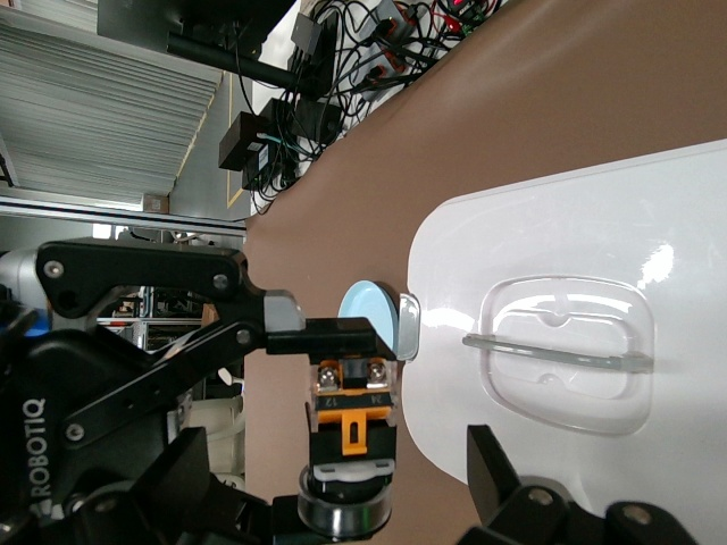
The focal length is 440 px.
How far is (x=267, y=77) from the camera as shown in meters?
0.993

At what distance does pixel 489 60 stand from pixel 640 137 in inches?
9.19

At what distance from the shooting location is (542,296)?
30.0 centimetres

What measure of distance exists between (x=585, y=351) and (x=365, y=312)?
0.494 m

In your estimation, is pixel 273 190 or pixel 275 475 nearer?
pixel 275 475

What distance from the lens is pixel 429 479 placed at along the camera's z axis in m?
0.593

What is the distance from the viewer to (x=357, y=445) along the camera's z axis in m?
0.155

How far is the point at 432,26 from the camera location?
2.175 feet

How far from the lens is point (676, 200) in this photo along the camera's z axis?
0.761 ft

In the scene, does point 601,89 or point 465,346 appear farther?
point 601,89

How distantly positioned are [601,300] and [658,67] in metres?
0.260

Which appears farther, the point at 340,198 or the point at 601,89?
the point at 340,198

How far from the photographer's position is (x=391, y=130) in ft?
2.413

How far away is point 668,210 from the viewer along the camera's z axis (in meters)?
0.235

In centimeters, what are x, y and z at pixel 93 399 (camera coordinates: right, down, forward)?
(-9.1, 4.2, 14.5)

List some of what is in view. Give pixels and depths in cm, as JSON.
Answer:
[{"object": "switch", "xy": [351, 425], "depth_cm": 15.5}]

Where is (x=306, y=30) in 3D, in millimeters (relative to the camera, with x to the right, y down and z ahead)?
(-137, -557, 994)

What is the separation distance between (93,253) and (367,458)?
115 millimetres
